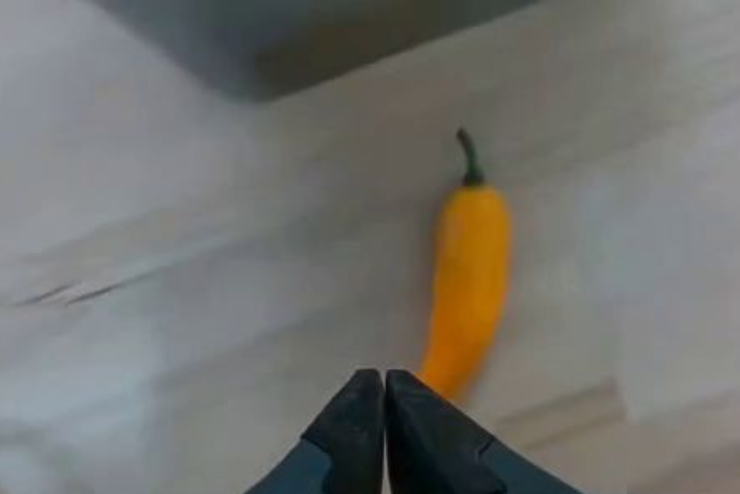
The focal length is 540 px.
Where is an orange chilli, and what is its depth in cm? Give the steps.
Position in the image: (468, 275)
Opposite edges: (434, 262), (509, 271)
Size in pixels = sqrt((509 - 434)^2 + (271 - 262)^2) = 76 px
Actual size: about 1.7 cm
Distance = focal length * actual size / size in pixels = 540 * 1.7 / 76 = 12.1 cm
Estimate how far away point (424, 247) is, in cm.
13.4
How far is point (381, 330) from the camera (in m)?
0.136
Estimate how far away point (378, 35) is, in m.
0.128
